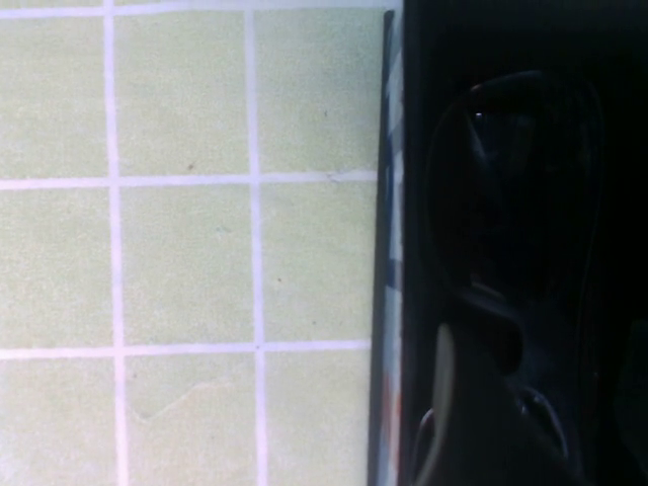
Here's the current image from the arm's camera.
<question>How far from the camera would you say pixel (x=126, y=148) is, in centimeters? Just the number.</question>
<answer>17.5</answer>
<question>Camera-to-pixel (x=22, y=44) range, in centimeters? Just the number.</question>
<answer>17.5</answer>
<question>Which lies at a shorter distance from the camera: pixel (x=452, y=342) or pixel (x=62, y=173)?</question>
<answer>pixel (x=452, y=342)</answer>
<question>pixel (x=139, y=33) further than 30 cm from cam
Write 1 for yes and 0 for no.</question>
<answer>0</answer>
